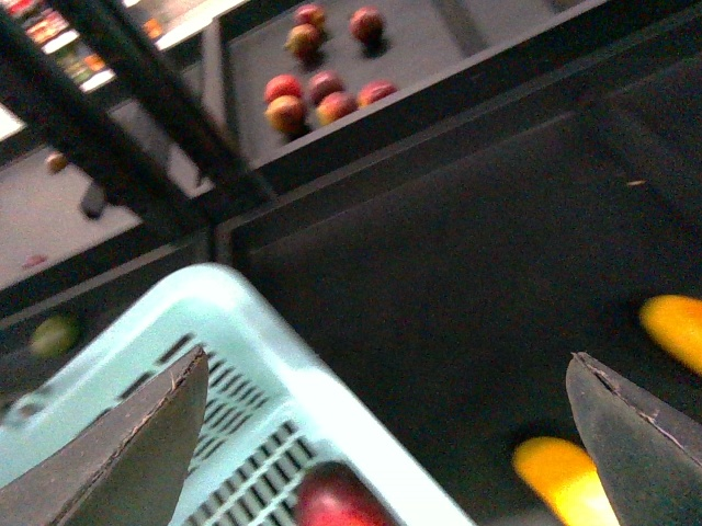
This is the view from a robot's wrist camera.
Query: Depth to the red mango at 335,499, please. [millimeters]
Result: 351
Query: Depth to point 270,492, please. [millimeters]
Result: 398
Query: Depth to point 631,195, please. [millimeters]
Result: 584
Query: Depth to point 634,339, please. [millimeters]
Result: 481
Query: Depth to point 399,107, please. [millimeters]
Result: 763
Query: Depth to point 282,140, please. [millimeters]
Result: 932
